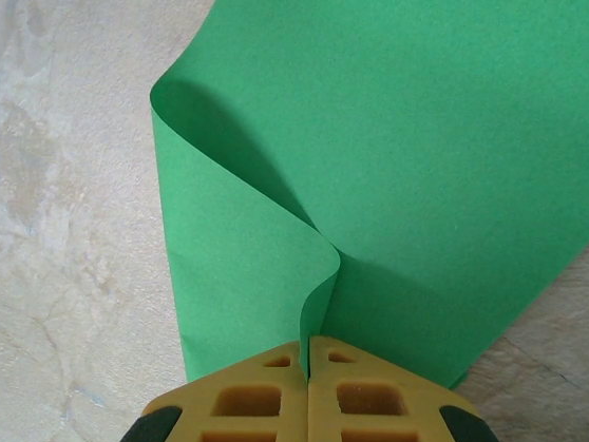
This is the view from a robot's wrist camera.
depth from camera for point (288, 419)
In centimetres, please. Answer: Close to 6.1 centimetres.
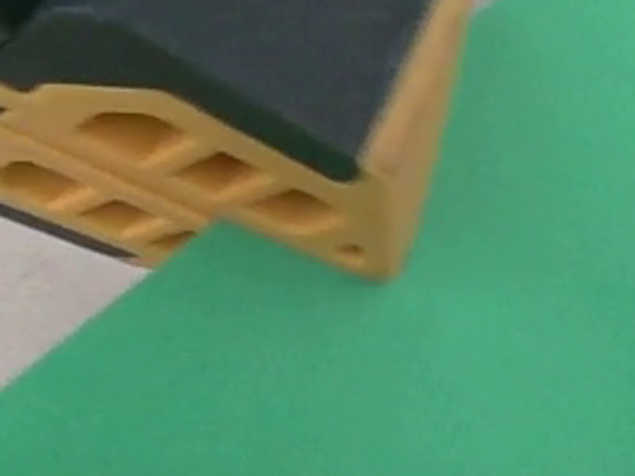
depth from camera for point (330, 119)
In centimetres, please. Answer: Close to 9.9 centimetres.
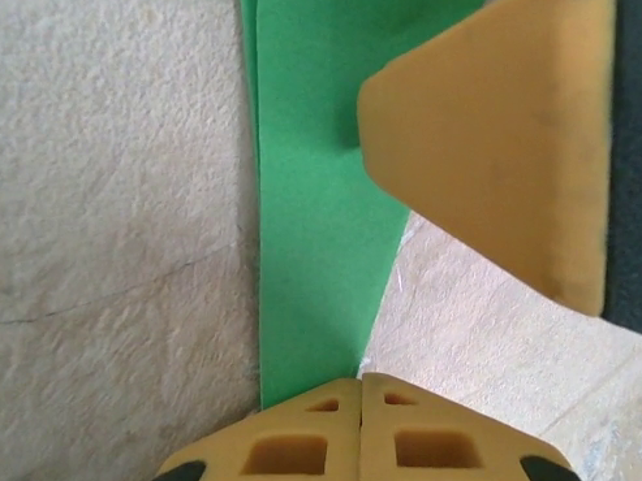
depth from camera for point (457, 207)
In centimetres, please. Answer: Close to 6.1 centimetres.
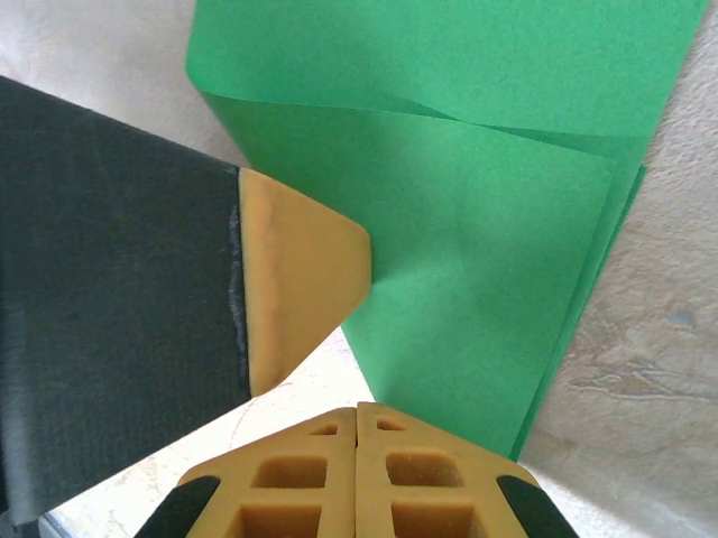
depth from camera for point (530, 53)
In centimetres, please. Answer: Close to 7.4 centimetres.
